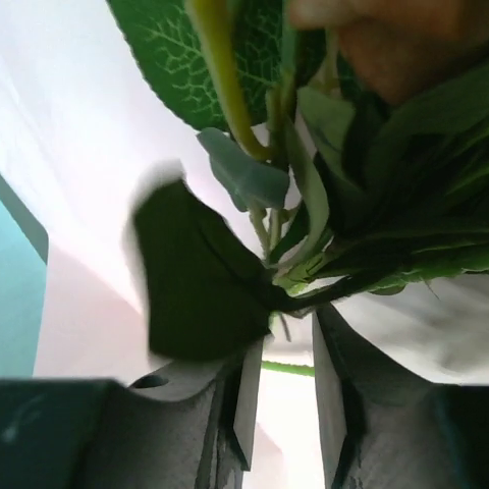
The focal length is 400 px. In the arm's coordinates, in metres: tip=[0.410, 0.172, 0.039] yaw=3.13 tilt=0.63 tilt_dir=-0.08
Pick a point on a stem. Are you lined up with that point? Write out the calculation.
Stem: at (220, 70)
Going straight down, the gripper lands at: (316, 270)
Error right in the picture ~ -0.015 m
Error up in the picture ~ 0.084 m
Picture right, in the arm's axes = (cos(yaw), sin(yaw)) = (cos(3.13), sin(3.13)) = (-1.000, 0.012)
Picture up, in the arm's axes = (-sin(yaw), cos(yaw)) = (-0.012, -1.000)
Move = error right * picture right + error up * picture up = -0.015 * (-1.000, 0.012) + 0.084 * (-0.012, -1.000) = (0.014, -0.084) m
New position = tip + move = (0.410, 0.172) + (0.014, -0.084) = (0.424, 0.088) m
Length of the move = sqrt(0.014**2 + (-0.084)**2) = 0.085 m
Lined up (within 0.02 m)? 0.085 >= 0.02, so no
